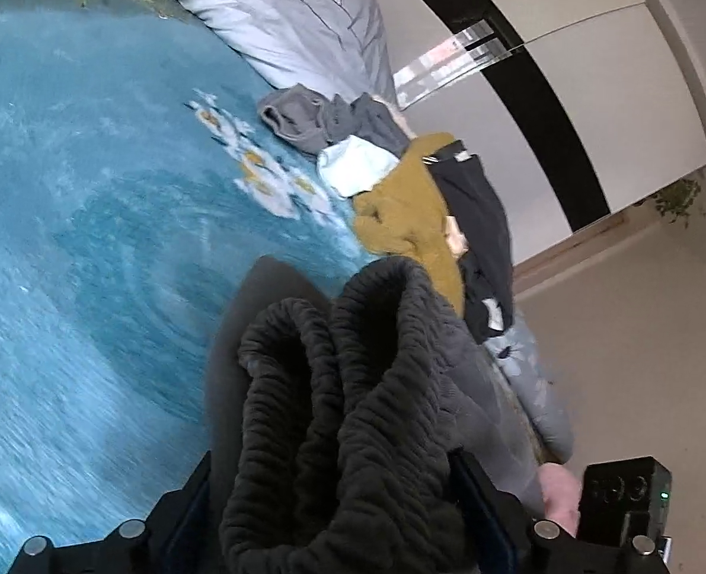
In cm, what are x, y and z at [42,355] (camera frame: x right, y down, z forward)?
(-11.8, 1.9, 10.1)

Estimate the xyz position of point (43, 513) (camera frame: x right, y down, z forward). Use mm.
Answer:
(-102, 67, 69)

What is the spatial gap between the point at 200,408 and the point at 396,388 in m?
0.107

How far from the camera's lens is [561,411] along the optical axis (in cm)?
97.7

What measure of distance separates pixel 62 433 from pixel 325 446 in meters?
0.098

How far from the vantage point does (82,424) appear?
10.1 centimetres

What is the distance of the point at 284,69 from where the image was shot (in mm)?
520

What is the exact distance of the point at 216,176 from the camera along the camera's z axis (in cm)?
27.7

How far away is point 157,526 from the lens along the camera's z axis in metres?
0.061

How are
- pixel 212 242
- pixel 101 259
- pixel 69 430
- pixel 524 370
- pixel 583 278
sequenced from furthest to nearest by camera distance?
1. pixel 583 278
2. pixel 524 370
3. pixel 212 242
4. pixel 101 259
5. pixel 69 430

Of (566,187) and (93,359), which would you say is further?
(566,187)

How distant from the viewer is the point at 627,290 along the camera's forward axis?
2.259m

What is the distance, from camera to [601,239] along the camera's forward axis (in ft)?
8.539

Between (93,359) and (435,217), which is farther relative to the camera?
(435,217)

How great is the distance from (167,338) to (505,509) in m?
0.156

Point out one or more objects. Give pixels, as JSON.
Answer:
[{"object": "folded grey garment", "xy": [331, 474]}, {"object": "teal floral blanket", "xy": [5, 296]}]

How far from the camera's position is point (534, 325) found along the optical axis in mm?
2849

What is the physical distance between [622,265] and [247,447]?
325.5 cm
